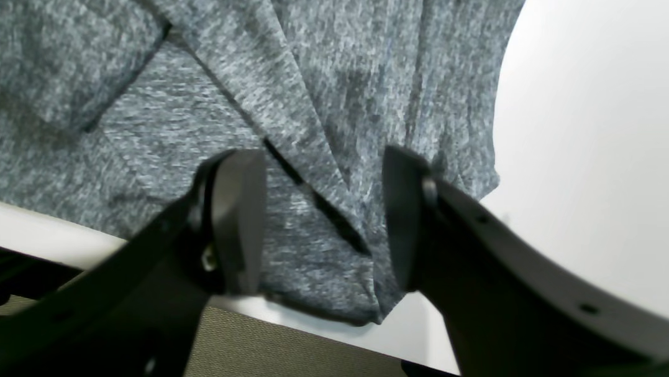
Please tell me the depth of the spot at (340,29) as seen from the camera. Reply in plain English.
The picture puts the spot at (340,29) at a depth of 0.173 meters.

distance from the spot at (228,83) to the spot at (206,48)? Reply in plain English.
A straight line from the spot at (228,83) to the spot at (206,48) would be 0.019 meters long.

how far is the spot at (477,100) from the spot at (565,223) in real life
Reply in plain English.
The estimated distance from the spot at (477,100) to the spot at (565,223) is 0.097 meters.

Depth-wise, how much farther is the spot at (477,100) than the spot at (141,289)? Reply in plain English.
The offset in depth of the spot at (477,100) relative to the spot at (141,289) is 0.127 meters.

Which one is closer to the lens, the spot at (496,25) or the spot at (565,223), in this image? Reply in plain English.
Between the spot at (496,25) and the spot at (565,223), the lens is nearest to the spot at (496,25).

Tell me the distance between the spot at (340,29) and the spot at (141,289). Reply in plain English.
The spot at (141,289) lies at a distance from the spot at (340,29) of about 0.155 meters.

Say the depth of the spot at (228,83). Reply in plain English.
The spot at (228,83) is at a depth of 0.166 meters.

